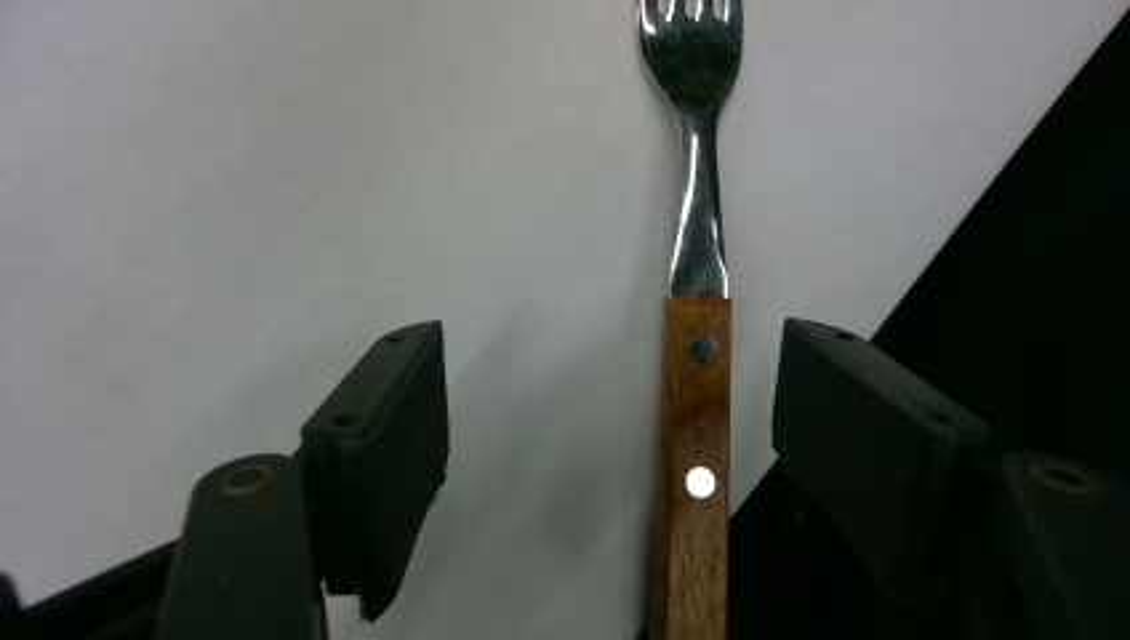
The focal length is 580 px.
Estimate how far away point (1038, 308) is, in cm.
15.8
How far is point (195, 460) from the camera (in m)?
0.119
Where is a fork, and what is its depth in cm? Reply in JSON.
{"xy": [688, 36], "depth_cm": 12.9}
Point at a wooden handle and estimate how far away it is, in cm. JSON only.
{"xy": [691, 516], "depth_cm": 11.6}
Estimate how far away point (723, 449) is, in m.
0.117
